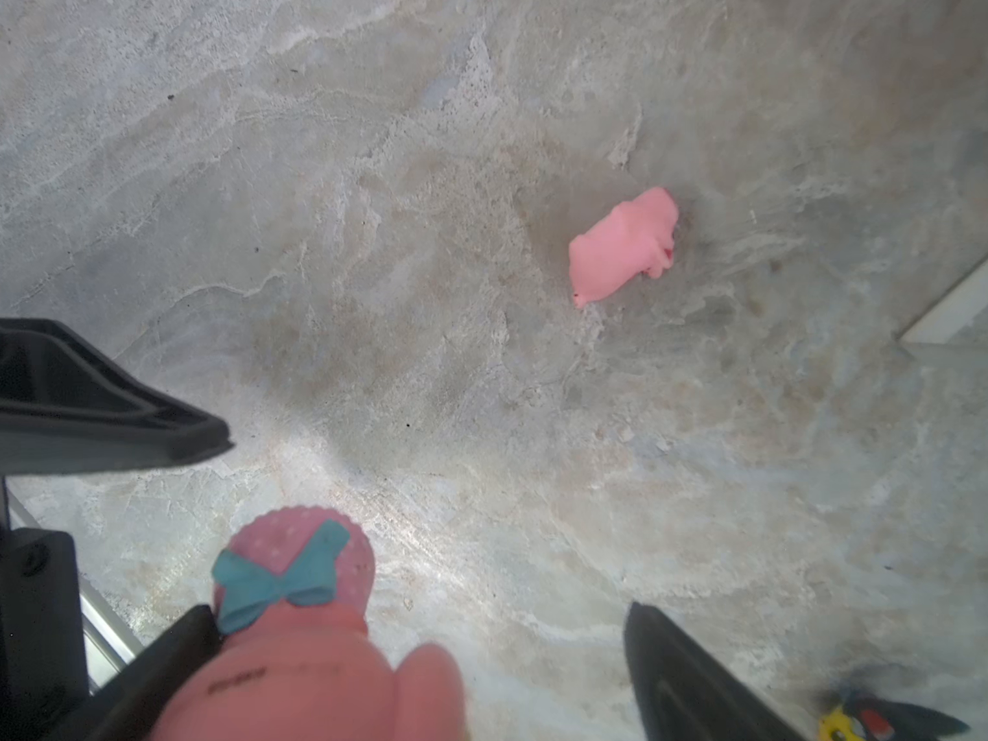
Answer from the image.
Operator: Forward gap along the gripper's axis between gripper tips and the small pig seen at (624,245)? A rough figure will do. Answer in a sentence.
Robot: The forward distance from the fingertips along the gripper's pointing direction to the small pig seen at (624,245) is 11cm.
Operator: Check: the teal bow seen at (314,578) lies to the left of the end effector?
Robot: yep
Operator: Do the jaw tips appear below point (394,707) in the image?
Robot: Nope.
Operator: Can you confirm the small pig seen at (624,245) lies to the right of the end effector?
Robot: yep
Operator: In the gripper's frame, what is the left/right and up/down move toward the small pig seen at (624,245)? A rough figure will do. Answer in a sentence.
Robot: To line the gripper up with the small pig seen at (624,245) in its own frame, it should move 8cm right and 6cm up.
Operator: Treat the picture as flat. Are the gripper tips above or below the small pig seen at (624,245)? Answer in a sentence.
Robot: The gripper tips appear below the small pig seen at (624,245) in the picture.
